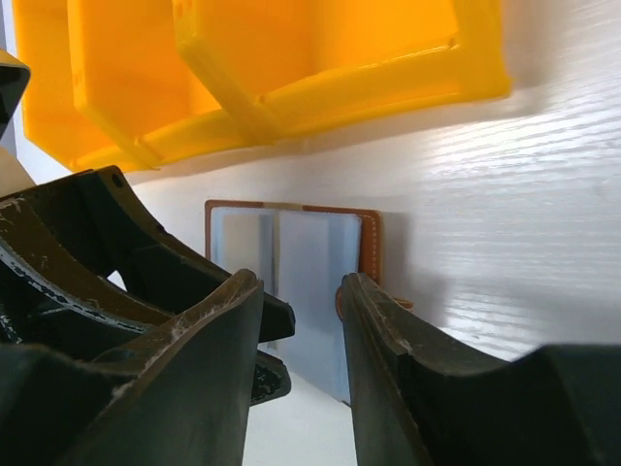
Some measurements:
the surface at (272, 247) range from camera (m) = 0.262
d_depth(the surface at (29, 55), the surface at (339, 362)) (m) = 0.111
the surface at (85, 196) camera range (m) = 0.191
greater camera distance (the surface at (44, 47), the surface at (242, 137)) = surface at (44, 47)
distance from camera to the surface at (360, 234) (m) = 0.209
